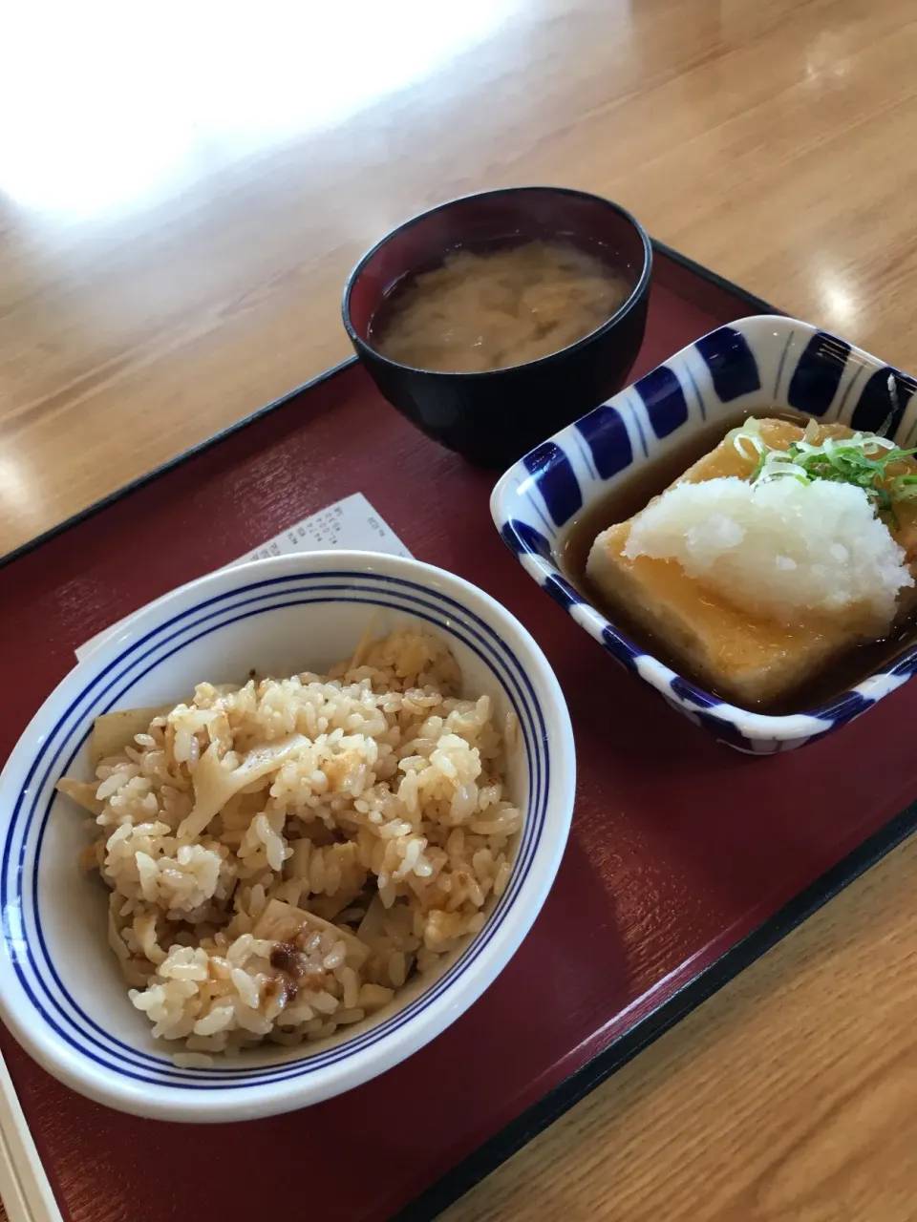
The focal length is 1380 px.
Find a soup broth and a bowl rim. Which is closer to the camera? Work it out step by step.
Soup broth: pixel (497, 306), depth ≈ 46.1 cm
Bowl rim: pixel (522, 365), depth ≈ 41.4 cm
Depths: 41.4 < 46.1
Closer: bowl rim
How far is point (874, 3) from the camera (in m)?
0.625
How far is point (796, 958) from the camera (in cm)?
35.8
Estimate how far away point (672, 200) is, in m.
0.553
